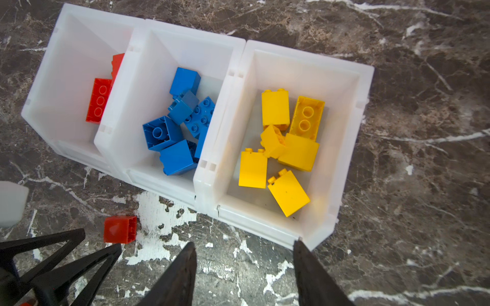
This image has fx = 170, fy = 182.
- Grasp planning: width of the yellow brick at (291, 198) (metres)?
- About 0.03 m.
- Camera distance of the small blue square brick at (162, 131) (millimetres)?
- 213 mm.
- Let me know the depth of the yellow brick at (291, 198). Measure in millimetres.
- Depth: 192 mm.
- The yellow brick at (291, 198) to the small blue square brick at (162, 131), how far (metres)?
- Estimated: 0.17 m.
